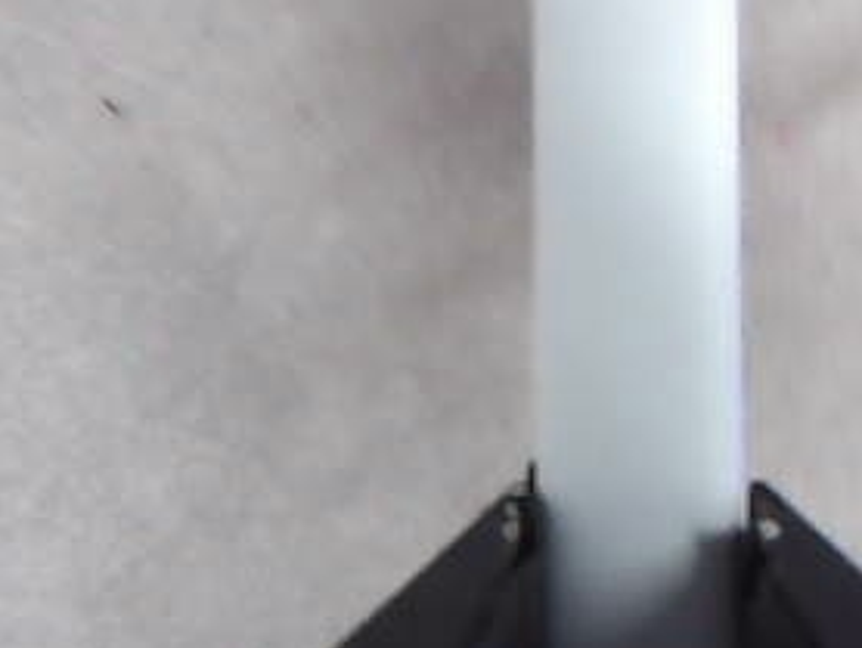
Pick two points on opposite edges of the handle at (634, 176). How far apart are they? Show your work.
True size ≈ 1.7 cm
Edge pixels: (536, 177), (737, 175)
Size in the image = √((737 - 536)² + (177 - 175)²) = 201 px
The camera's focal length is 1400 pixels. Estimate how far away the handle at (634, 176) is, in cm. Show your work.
Distance = focal length · true size / size in the image = 1400 · 1.7 / 201 = 11.8 cm
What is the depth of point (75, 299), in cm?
32.5
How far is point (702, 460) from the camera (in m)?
0.115
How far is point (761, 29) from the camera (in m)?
0.320
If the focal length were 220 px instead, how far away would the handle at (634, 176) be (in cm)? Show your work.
Distance = focal length · true size / size in the image = 220 · 1.7 / 201 = 1.9 cm
